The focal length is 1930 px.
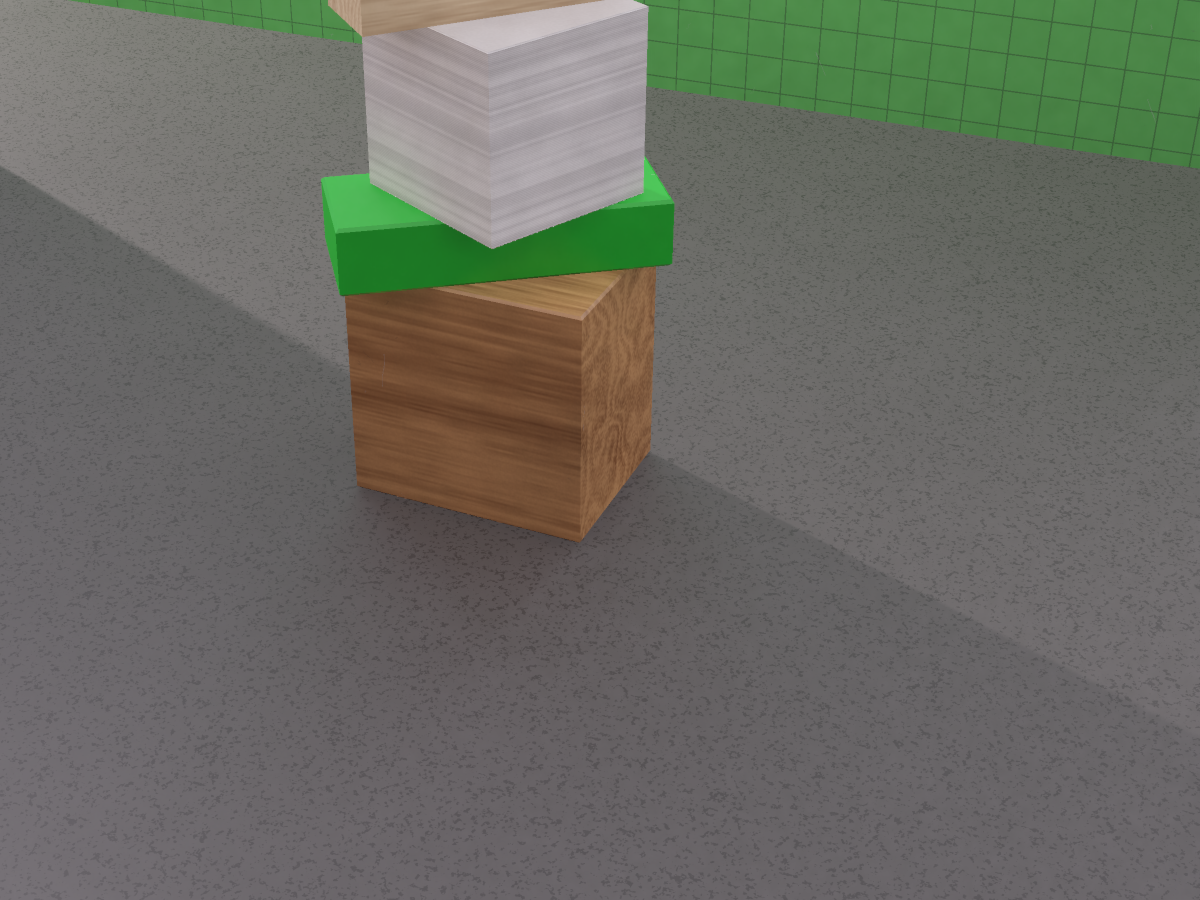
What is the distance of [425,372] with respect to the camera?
623 mm

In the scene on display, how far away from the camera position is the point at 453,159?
0.573 m

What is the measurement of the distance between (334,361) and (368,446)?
3.69 inches

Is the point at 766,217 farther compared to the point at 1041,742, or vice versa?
the point at 766,217

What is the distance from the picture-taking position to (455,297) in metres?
0.603

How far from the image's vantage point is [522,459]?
2.049ft

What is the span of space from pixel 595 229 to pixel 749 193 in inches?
10.82

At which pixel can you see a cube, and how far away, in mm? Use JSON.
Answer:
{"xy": [511, 116], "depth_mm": 558}

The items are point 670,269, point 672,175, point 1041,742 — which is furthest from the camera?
point 672,175

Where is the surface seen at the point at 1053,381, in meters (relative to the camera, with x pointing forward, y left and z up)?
(0.727, -0.171, 0.026)

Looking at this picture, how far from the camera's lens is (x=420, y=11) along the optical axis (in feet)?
1.820

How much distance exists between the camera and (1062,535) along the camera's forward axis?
2.103ft

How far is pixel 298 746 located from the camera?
54.7cm

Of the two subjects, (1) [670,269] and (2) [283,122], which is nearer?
(1) [670,269]

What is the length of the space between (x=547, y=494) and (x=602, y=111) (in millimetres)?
127

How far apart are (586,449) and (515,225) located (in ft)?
0.267

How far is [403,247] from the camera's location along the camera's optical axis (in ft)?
1.944

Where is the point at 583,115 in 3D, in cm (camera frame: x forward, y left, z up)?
(57.7, 0.5, 10.0)
